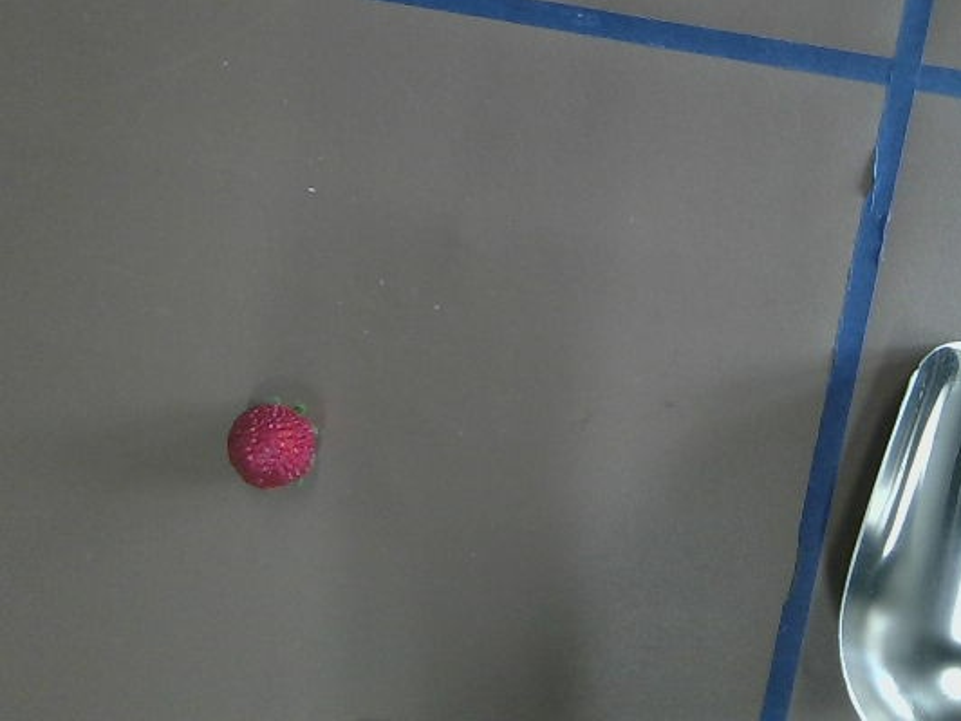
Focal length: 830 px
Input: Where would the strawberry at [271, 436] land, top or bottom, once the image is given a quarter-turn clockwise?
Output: top
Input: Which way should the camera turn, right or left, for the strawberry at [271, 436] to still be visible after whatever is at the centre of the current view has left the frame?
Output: left
